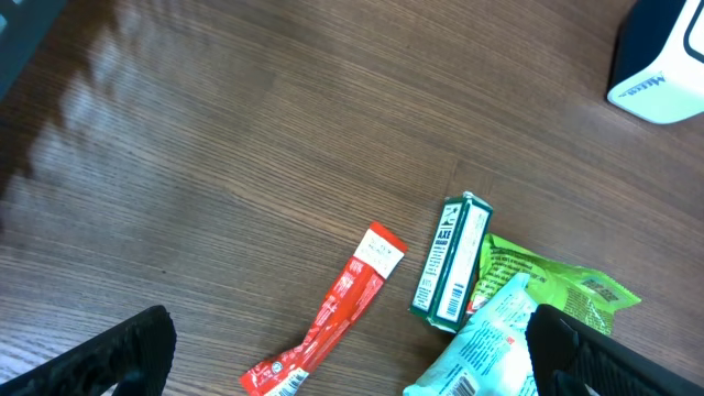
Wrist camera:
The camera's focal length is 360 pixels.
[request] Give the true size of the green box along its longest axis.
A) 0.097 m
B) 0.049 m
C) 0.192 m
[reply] A) 0.097 m
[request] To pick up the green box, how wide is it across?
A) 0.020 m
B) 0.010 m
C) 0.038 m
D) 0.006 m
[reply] C) 0.038 m
